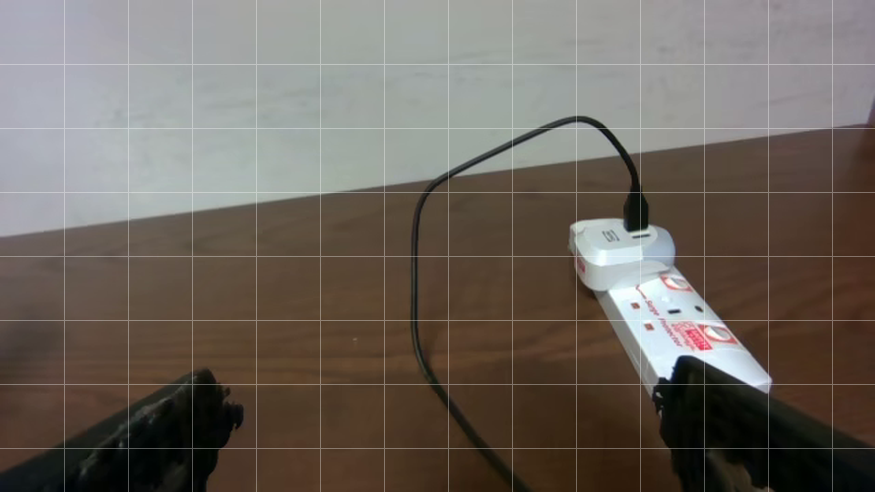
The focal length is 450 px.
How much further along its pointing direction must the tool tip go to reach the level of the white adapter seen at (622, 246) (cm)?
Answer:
Roughly 22.1 cm ahead of the tips.
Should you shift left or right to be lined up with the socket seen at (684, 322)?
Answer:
Hmm, right.
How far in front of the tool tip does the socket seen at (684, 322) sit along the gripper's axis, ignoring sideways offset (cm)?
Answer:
Estimated 17.1 cm.
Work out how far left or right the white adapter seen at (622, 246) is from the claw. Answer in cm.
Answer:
13.6 cm to the right, approximately.
